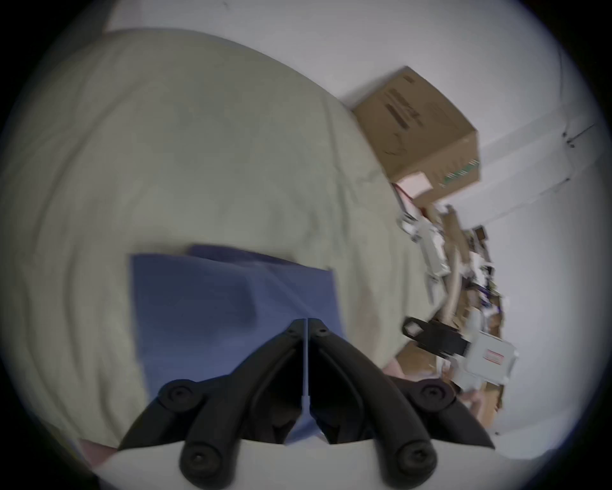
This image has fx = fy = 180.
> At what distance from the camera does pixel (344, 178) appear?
It's about 42.1 cm away.
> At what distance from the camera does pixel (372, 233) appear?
It's about 41.2 cm away.
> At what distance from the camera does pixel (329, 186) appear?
It's about 36.3 cm away.
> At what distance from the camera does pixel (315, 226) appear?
It's about 28.8 cm away.
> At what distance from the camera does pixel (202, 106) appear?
It's about 21.8 cm away.
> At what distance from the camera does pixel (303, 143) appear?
It's about 36.3 cm away.
